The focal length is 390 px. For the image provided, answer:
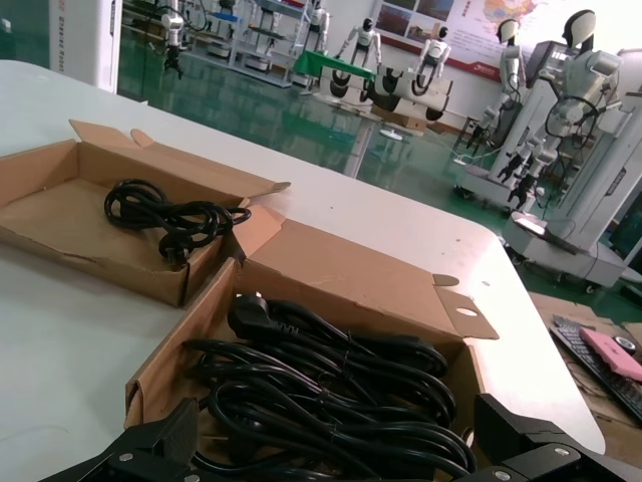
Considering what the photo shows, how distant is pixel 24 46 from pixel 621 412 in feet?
14.919

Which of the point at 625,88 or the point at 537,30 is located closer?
the point at 625,88

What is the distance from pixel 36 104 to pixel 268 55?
162.31 inches

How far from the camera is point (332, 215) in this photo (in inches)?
26.09

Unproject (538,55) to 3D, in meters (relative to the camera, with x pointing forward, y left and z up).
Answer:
(3.983, -2.207, 1.918)

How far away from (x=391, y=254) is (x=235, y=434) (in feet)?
1.322

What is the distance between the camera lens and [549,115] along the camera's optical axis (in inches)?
73.09

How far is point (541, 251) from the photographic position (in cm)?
201.4

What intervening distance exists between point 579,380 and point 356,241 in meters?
0.868

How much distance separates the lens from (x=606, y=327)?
1361 mm

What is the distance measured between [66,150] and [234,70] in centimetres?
457.2

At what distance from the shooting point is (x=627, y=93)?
1.807m

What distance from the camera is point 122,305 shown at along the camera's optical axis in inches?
14.13

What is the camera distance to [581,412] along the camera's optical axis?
0.410 meters

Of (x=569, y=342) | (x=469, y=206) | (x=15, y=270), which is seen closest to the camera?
(x=15, y=270)

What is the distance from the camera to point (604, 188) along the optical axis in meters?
1.887

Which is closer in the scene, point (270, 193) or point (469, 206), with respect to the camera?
point (270, 193)

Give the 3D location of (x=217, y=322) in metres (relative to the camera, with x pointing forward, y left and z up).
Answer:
(0.365, 0.098, -0.074)

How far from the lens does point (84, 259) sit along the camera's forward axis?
0.347 m

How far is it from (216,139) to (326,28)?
13.161ft

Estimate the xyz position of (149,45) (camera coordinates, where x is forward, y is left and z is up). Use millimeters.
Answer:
(3826, 1699, 1939)

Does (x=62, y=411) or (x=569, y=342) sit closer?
(x=62, y=411)

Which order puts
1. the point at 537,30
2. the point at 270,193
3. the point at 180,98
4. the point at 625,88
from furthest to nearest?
the point at 537,30 → the point at 180,98 → the point at 625,88 → the point at 270,193
